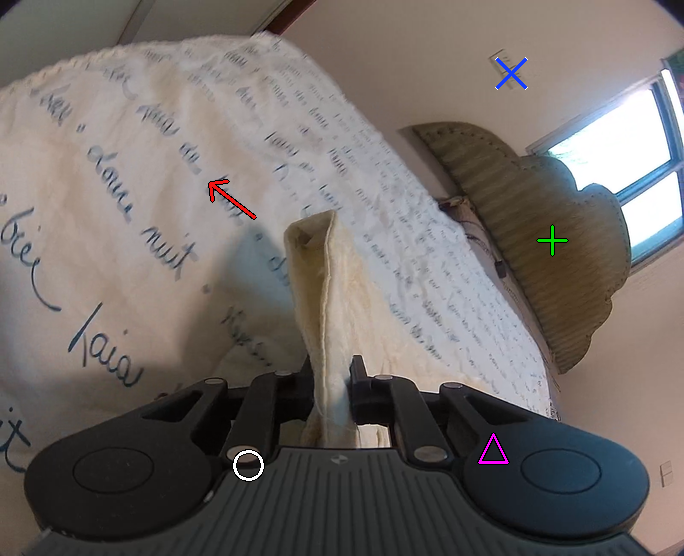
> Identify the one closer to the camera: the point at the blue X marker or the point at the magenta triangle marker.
The point at the magenta triangle marker
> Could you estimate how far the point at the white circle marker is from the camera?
0.058 m
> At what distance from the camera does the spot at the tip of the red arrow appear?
0.199 m
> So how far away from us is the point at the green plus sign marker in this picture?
1.400 m
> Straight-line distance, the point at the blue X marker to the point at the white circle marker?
1.552 m
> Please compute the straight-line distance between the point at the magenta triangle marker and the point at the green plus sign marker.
1.760 m
